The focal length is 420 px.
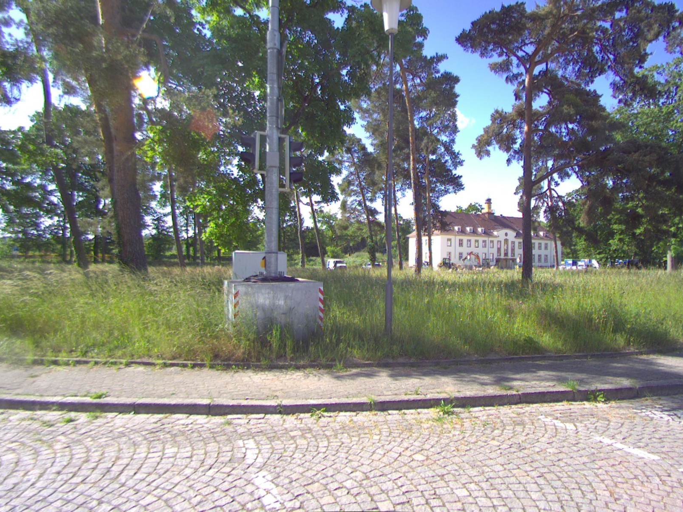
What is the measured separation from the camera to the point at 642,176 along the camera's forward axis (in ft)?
43.5

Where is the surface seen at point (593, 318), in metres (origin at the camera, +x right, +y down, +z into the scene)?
(4.61, 1.11, 7.43)

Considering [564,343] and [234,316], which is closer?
[234,316]

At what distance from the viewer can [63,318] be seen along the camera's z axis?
278 inches

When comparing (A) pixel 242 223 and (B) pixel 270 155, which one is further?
(A) pixel 242 223

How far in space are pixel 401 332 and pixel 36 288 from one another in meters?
6.39

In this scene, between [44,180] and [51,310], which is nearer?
[51,310]

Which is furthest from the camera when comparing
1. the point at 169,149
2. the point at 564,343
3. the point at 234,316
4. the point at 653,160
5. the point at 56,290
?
the point at 653,160

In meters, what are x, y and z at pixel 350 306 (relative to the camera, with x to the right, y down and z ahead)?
(0.17, 0.94, 8.09)

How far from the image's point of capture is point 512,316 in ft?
24.5

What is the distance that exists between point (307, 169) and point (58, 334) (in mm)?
14875

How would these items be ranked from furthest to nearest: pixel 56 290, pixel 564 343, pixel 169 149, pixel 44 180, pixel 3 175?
pixel 44 180, pixel 3 175, pixel 169 149, pixel 56 290, pixel 564 343

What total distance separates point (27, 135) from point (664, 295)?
22.5 m

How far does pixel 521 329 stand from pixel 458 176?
5151 centimetres

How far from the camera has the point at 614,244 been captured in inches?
2875

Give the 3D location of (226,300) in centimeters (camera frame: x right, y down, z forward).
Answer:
(-166, 62, 621)

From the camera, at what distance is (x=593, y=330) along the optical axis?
7.21 meters

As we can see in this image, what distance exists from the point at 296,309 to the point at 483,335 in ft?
10.1

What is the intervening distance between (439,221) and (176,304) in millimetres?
53009

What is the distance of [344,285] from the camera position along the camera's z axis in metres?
10.9

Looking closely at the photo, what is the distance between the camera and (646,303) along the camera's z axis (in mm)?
8043

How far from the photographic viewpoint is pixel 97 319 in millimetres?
7021

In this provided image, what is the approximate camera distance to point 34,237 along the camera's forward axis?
250ft
